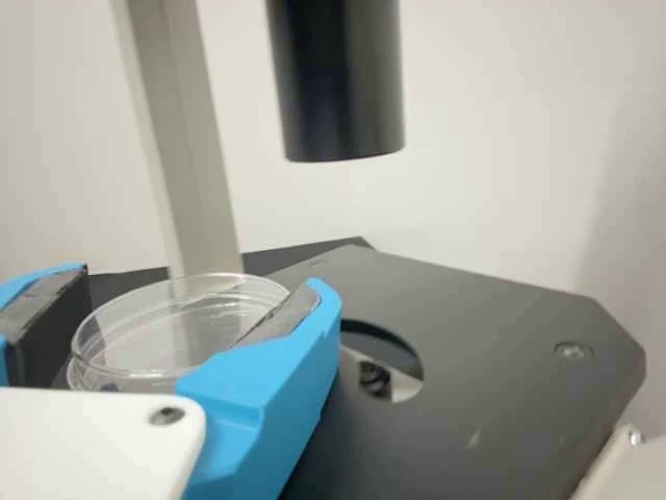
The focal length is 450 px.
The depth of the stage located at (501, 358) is 15.8 centimeters.
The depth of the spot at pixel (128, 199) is 89.9 centimeters.
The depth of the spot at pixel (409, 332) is 18.0 centimeters.
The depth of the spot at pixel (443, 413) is 13.4 centimeters.
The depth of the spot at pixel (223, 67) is 81.3 centimeters.
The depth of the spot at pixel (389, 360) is 16.7 centimeters.
